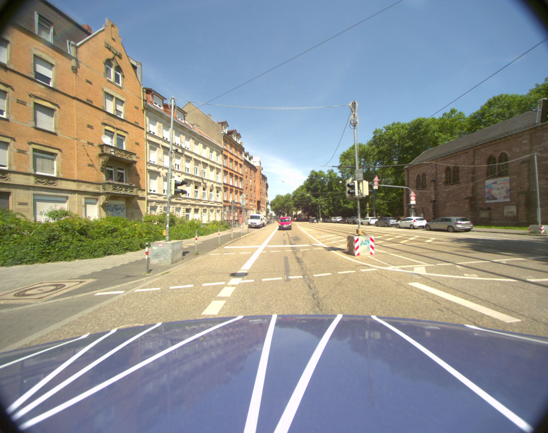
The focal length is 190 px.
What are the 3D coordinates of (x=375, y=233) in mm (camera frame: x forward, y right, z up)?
(17876, 9338, -1409)

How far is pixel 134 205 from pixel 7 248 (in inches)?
579

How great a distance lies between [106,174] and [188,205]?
408 inches

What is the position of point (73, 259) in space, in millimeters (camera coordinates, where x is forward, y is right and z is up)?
(7088, -7440, -1486)

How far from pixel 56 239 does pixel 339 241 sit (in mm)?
13524

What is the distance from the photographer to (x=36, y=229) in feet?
25.4

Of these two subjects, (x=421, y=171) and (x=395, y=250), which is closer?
(x=395, y=250)

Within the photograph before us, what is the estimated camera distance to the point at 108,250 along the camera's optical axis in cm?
808

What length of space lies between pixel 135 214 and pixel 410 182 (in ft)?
130

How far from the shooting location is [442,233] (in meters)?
17.9

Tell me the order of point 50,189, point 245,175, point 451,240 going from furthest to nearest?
point 245,175 > point 50,189 > point 451,240

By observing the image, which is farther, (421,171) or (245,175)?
(245,175)

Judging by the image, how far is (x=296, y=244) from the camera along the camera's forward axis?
38.7 feet

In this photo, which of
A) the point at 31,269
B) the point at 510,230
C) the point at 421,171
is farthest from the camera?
the point at 421,171

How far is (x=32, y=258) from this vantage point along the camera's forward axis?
6.59 m

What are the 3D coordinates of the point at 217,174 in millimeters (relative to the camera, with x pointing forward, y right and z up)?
(35860, -10691, 8160)

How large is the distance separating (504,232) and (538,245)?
27.6ft

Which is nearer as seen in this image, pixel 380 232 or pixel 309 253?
pixel 309 253

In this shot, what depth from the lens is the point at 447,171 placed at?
2638 cm

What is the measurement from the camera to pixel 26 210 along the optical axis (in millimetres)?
13459

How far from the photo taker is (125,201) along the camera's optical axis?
19.6 metres

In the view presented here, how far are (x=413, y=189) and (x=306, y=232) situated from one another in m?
23.1

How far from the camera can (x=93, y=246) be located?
25.6 feet
